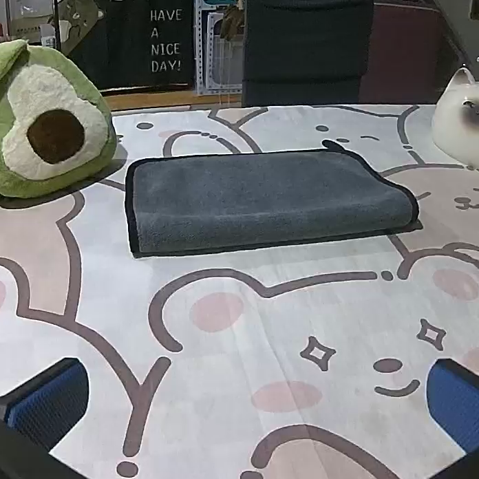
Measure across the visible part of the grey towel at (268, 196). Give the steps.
Actual span: about 30.4 cm
Edges: (126, 210), (396, 185)
Span in the image = sqrt((396 - 126)^2 + (210 - 185)^2) = 271 px
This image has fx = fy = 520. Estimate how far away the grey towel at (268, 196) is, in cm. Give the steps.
Depth = focal length * actual span / span in the image = 520 * 30.4 / 271 = 58.3 cm
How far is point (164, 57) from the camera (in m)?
2.21
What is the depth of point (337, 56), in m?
1.43
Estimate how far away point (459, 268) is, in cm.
49.5
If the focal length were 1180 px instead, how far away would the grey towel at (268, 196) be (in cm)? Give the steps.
Depth = focal length * actual span / span in the image = 1180 * 30.4 / 271 = 132.4 cm
